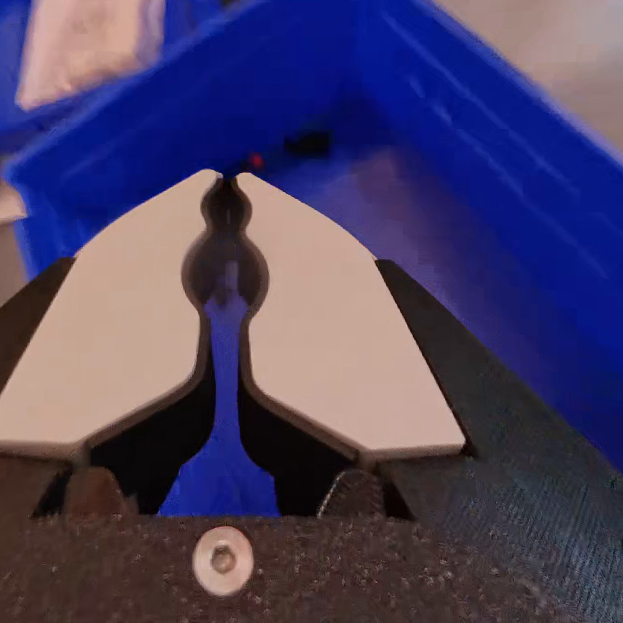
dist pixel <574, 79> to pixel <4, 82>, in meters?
My estimate is 0.408 meters.
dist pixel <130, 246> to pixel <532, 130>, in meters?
My estimate is 0.167 meters.
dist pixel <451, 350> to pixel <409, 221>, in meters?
My estimate is 0.212 meters.
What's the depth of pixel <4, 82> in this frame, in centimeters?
Around 35.4 centimeters.
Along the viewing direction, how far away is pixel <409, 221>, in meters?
About 0.286 meters from the camera.
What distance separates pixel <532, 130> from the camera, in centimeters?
Estimated at 19.5 centimeters.
